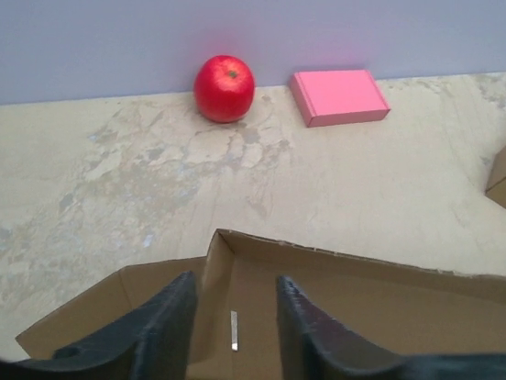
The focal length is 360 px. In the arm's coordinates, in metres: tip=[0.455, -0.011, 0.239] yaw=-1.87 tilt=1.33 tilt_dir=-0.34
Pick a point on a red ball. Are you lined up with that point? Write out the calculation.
Red ball: pixel (224, 83)
Where the gripper would land if it went straight down: (201, 355)
Error right in the image ≈ 0.002 m
Error up in the image ≈ 0.293 m
Image right, in the arm's axes = (cos(yaw), sin(yaw)) = (cos(-1.87), sin(-1.87)) = (-0.295, -0.956)
Image up, in the arm's axes = (-sin(yaw), cos(yaw)) = (0.956, -0.295)
Move = error right × image right + error up × image up = 0.002 × (-0.295, -0.956) + 0.293 × (0.956, -0.295) = (0.280, -0.088) m
Target = tip + move = (0.455, -0.011) + (0.280, -0.088) = (0.735, -0.099) m
Distance to move = √(0.280² + (-0.088)²) = 0.294 m
Lined up (within 0.02 m)? 0.294 ≥ 0.02, so no
